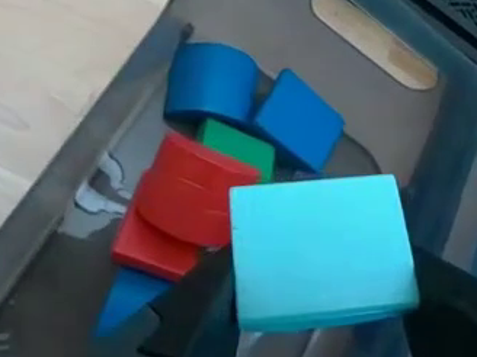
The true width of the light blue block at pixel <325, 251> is 3.5 centimeters.
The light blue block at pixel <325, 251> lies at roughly 9.2 centimeters from the camera.
